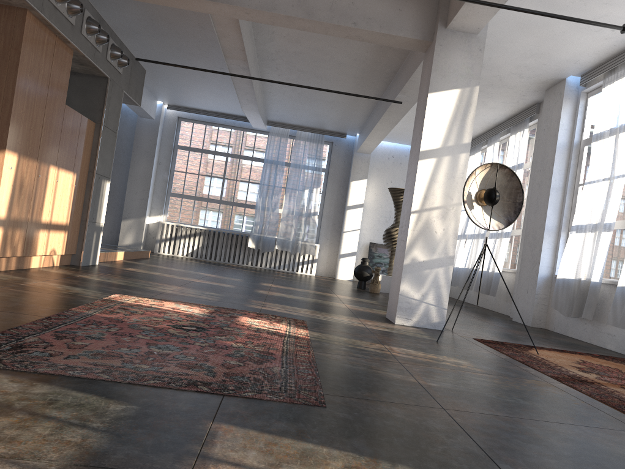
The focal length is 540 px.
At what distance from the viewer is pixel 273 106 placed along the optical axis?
13.2 meters

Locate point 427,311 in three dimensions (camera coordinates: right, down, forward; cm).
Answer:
(133, 90, 621)

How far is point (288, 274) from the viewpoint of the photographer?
13.4m

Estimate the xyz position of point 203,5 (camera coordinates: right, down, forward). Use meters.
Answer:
(-1.28, -2.68, 6.48)

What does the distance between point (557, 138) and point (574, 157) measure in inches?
15.2

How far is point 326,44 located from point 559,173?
422cm

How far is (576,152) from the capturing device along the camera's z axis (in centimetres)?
837

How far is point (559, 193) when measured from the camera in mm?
8434

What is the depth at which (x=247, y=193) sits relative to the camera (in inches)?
591

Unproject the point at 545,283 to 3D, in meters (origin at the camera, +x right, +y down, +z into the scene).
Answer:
(3.68, 0.78, 8.39)

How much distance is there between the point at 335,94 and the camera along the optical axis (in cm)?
1136

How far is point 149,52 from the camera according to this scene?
10.5 meters

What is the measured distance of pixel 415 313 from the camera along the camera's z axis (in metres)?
6.20

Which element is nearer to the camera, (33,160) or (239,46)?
(33,160)

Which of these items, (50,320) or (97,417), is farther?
(50,320)

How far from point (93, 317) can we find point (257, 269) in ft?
33.0

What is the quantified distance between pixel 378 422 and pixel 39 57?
18.5ft

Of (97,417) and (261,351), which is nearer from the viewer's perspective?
(97,417)

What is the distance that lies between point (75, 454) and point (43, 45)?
5.68 metres

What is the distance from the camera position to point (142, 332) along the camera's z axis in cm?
359

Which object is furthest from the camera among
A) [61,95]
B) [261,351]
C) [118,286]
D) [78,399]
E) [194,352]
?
[61,95]

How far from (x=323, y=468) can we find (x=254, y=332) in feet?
8.23

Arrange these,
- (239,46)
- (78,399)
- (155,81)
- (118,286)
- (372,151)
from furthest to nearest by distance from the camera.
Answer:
(372,151), (155,81), (239,46), (118,286), (78,399)
